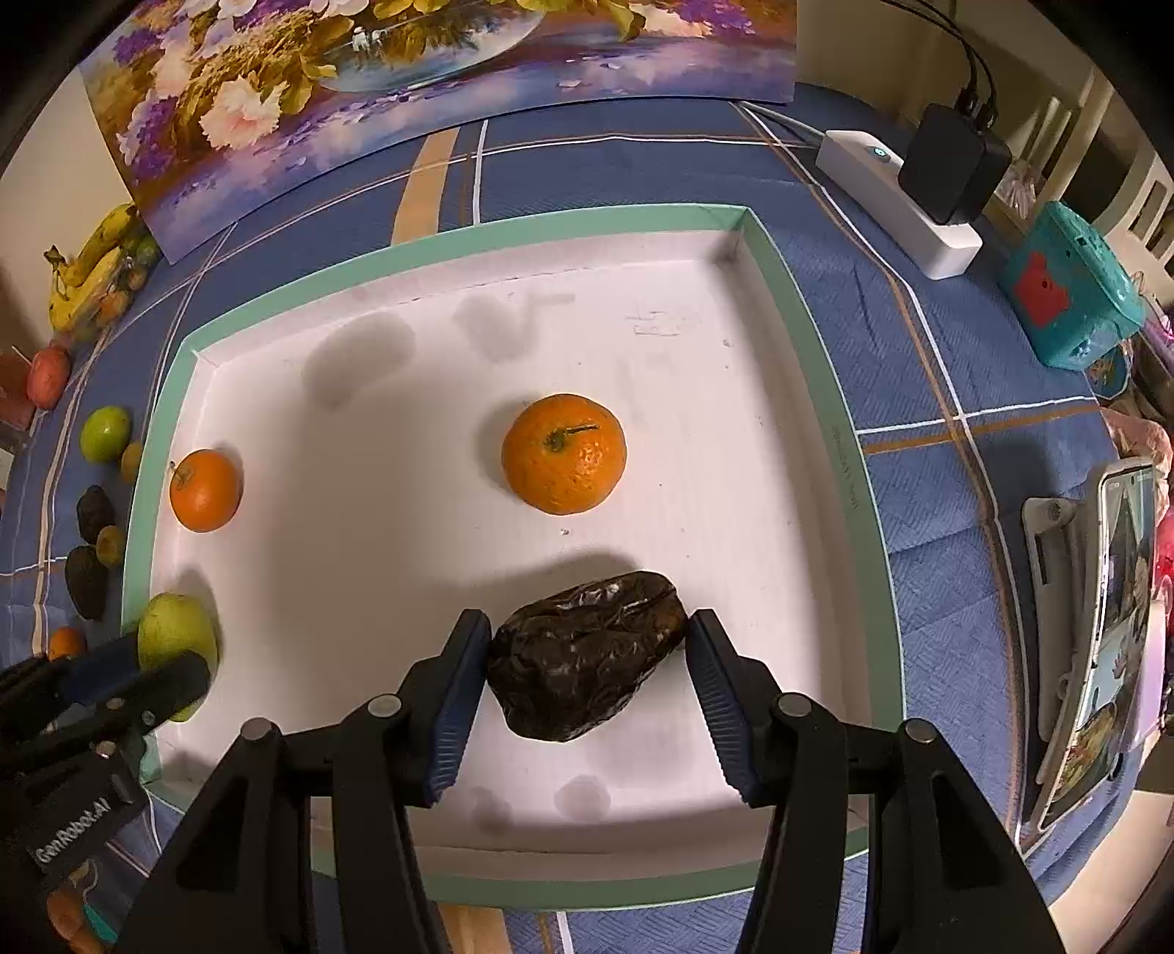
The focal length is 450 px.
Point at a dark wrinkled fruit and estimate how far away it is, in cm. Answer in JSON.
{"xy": [569, 660], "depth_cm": 9.8}
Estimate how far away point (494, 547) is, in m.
0.142
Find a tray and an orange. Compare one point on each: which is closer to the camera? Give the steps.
Tray: at (365, 392), depth ≈ 16.5 cm
Orange: at (564, 452), depth ≈ 12.0 cm
Comparison: 12.0 < 16.5
Closer to the camera: orange
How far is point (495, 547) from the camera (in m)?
0.142
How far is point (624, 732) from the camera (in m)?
0.123
